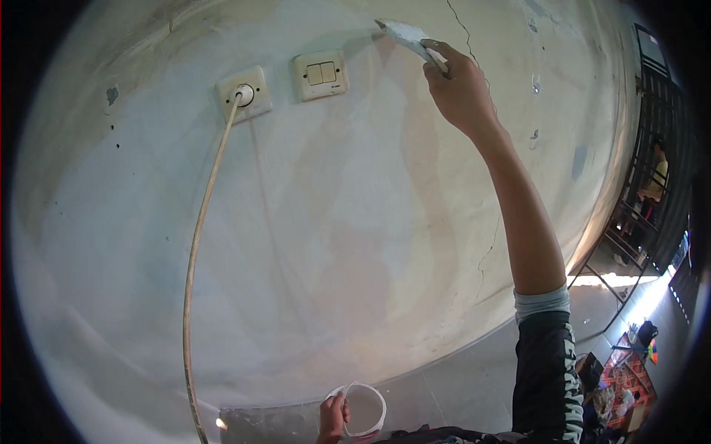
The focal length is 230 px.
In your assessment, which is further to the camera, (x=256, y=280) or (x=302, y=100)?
(x=256, y=280)

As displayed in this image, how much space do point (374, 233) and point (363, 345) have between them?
1.696 feet

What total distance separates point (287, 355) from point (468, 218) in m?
0.767

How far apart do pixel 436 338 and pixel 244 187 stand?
1066 mm

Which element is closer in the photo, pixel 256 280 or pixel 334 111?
pixel 334 111

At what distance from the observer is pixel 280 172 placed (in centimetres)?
37.5

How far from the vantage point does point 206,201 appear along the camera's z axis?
0.597ft

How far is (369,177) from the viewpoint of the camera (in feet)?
1.412

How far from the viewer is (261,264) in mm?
472

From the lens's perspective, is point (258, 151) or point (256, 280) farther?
point (256, 280)

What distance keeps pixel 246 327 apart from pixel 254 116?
58.9 centimetres

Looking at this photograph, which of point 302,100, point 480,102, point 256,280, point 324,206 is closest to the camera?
point 480,102

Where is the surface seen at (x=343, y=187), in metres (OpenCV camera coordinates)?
(-0.029, -0.069, 0.428)

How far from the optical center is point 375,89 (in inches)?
13.26

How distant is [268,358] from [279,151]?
0.753 metres

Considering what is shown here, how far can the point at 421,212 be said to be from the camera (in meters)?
0.510

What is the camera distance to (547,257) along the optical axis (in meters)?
0.202

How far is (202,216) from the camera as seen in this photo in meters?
0.174

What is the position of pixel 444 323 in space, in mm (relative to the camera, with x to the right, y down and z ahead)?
(386, 446, 905)

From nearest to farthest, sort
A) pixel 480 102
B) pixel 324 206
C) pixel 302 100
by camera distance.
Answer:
pixel 480 102, pixel 302 100, pixel 324 206

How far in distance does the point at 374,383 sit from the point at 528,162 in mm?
1365

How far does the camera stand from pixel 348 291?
1.921 feet

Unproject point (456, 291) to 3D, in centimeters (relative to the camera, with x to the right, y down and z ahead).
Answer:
(36.2, 25.2, 76.8)
